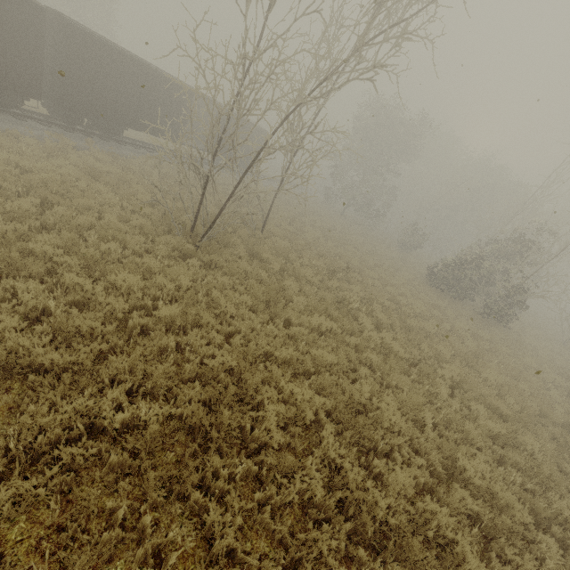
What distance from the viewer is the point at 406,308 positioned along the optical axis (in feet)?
43.1

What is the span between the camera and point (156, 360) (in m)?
5.39

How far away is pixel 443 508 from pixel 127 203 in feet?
39.9

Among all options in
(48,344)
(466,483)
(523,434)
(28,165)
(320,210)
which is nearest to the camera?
(48,344)

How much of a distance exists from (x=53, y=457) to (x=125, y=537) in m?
1.32

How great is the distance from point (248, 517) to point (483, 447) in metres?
6.29

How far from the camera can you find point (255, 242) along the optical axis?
43.9 ft

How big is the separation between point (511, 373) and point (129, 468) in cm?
1409

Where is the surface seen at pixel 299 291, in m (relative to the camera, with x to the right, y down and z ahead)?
(0.58, 0.26, 11.22)

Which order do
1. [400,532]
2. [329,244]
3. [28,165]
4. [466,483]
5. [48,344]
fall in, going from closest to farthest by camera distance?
[400,532] < [48,344] < [466,483] < [28,165] < [329,244]

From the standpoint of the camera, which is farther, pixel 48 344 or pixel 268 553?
pixel 48 344

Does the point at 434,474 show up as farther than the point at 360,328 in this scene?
No

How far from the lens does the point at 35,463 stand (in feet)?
11.4

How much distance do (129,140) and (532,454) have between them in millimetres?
26314

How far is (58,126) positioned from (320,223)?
17.7m

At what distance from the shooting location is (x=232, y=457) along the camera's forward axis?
14.9ft

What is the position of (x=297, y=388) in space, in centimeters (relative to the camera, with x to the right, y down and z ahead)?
(25, 198, 545)

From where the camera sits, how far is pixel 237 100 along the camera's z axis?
28.3 feet

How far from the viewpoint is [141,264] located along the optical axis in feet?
24.2

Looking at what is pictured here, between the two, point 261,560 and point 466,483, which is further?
point 466,483

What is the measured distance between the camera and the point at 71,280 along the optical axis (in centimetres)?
608

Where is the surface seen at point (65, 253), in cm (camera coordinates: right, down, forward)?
(-525, -76, 681)

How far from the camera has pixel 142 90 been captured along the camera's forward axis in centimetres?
1717
